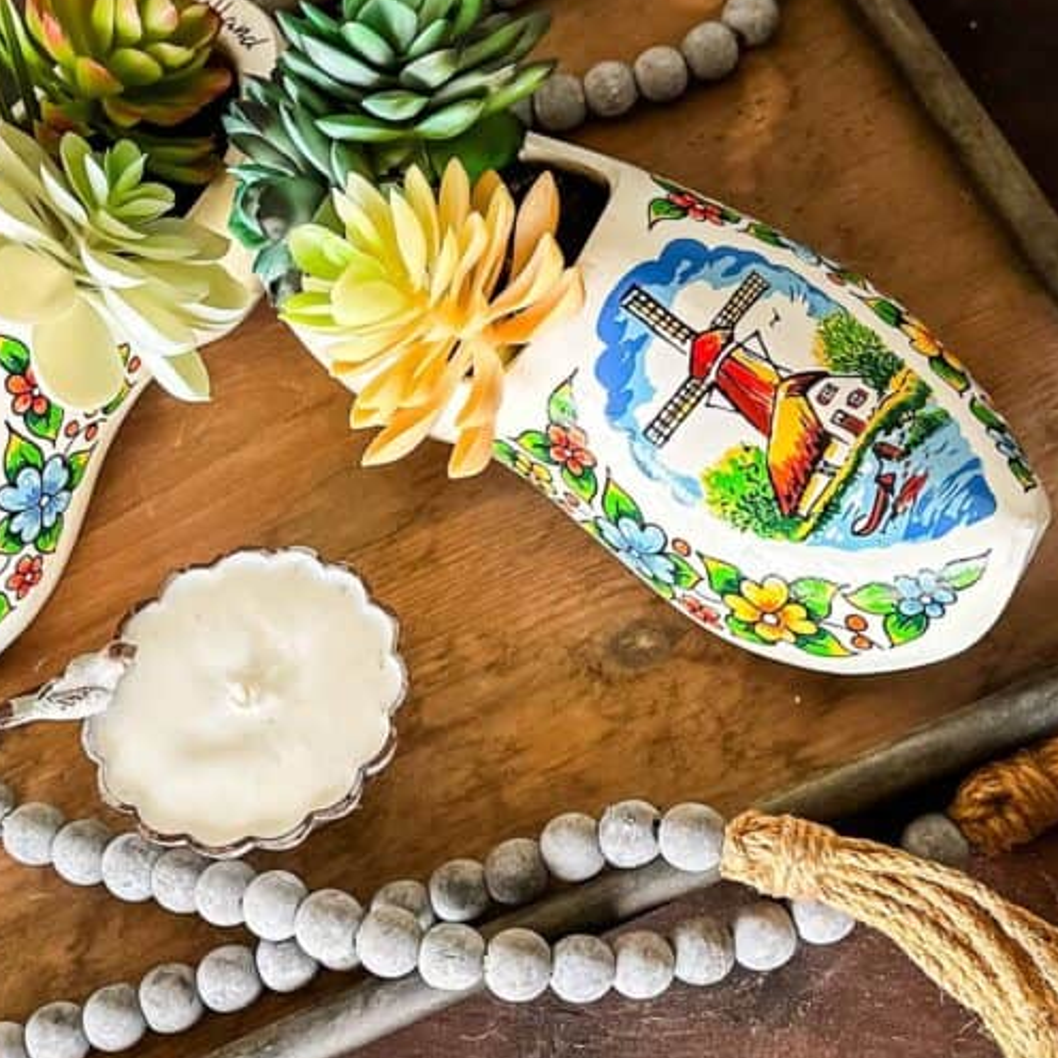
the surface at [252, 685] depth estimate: 778 mm
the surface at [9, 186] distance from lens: 728 mm
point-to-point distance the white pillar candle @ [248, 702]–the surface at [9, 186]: 146 mm
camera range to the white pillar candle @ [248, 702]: 774 mm
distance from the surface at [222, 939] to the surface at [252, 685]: 64 mm
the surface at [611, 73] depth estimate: 826 mm
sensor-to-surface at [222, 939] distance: 768 mm
